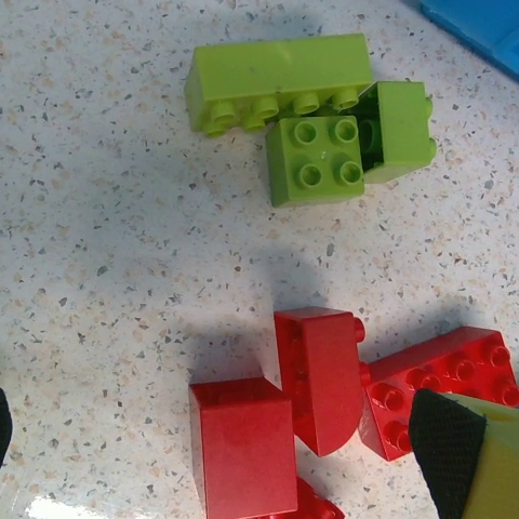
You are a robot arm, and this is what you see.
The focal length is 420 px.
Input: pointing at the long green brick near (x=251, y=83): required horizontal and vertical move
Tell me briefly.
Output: 13 mm right and 61 mm up, then it's aligned.
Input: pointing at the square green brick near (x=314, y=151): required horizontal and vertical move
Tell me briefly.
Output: 39 mm right and 36 mm up, then it's aligned.
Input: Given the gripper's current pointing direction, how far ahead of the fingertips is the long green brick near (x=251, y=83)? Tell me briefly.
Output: Approx. 89 mm.
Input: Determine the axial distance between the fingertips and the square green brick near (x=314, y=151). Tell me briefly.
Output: About 94 mm along the axis.
